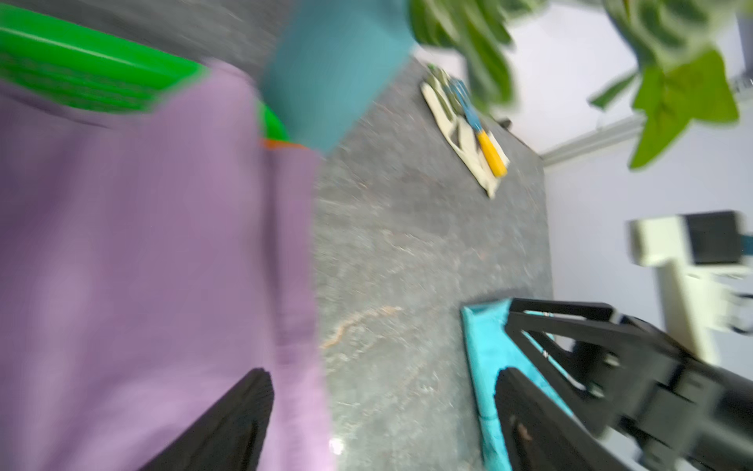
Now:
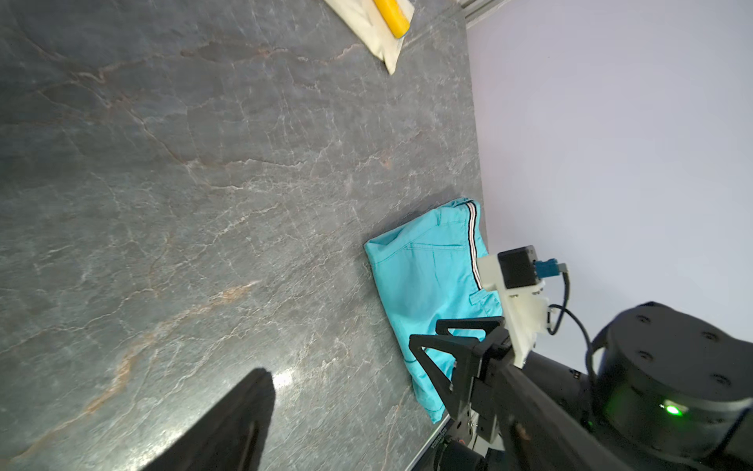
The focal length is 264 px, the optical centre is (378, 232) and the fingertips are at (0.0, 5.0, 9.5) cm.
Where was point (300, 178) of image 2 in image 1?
[431, 251]
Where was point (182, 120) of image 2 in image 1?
[388, 209]
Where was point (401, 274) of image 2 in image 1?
[487, 338]
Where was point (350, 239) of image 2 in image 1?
[452, 301]
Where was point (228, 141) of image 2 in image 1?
[403, 223]
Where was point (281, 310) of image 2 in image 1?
[409, 333]
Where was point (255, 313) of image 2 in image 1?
[396, 328]
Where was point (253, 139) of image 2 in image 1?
[414, 224]
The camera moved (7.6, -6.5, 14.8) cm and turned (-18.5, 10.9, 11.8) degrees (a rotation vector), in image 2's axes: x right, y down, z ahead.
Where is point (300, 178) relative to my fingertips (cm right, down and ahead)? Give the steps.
Match in image 1: (431, 251)
Lens distortion: small
With the camera's turn undone = (431, 251) rotated by (18.5, -10.9, -11.8) degrees = (375, 159)
Shift in x = 375 - 300 = 75 px
Pixels from centre = 375 - 378 = -3 px
Depth = (focal length × move right - pixels from centre × move ahead) / shift = (264 × 7.6 - (-3) × 14.8) / 75 = (2006.4 - (-44.4)) / 75 = 2050.8 / 75 = 27.3 cm
Right of the camera ≈ -8.1 cm
Down from the camera ≈ -5.2 cm
Offset = (right, down, depth) - fingertips = (-8.1, -5.2, 27.3) - (0.0, 5.0, 9.5) = (-8.1, -10.2, 17.8) cm
Would closing now pinch that exact spot? no
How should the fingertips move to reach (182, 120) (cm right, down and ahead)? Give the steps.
Match in image 1: (388, 209)
Lens distortion: small
With the camera's turn undone = (388, 209) rotated by (18.5, -10.9, -11.8) degrees = (321, 120)
Shift in x = 321 - 182 = 139 px
Pixels from centre = 321 - 378 = -57 px
Depth = (focal length × move right - pixels from centre × move ahead) / shift = (264 × 7.6 - (-57) × 14.8) / 139 = (2006.4 - (-843.6)) / 139 = 2850 / 139 = 20.5 cm
Right of the camera ≈ -15.3 cm
Down from the camera ≈ -8.2 cm
Offset = (right, down, depth) - fingertips = (-15.3, -8.2, 20.5) - (0.0, 5.0, 9.5) = (-15.3, -13.2, 11.0) cm
Would closing now pinch that exact spot? no
